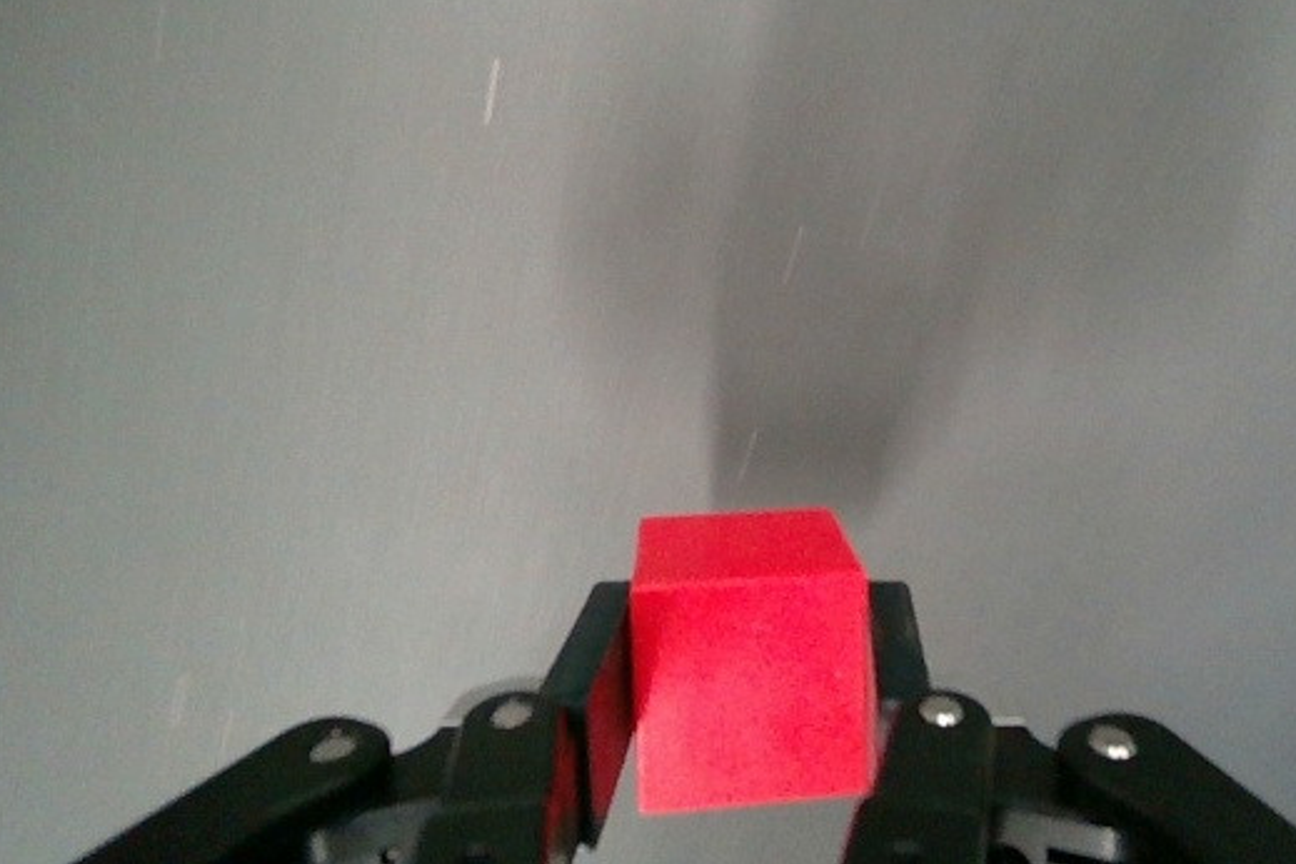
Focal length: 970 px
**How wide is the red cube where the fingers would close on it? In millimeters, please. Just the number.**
32

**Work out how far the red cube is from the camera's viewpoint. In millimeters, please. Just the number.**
131

